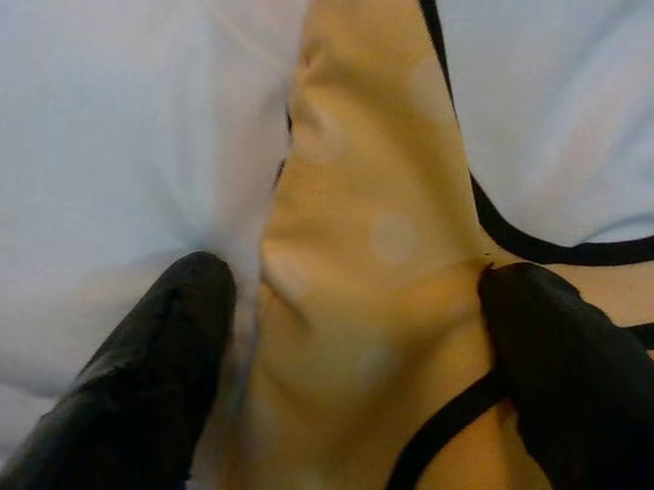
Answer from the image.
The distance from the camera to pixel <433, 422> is 0.090 m.
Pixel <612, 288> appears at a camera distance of 0.105 m.
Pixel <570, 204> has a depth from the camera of 0.105 m.
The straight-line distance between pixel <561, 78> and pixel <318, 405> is 0.095 m.
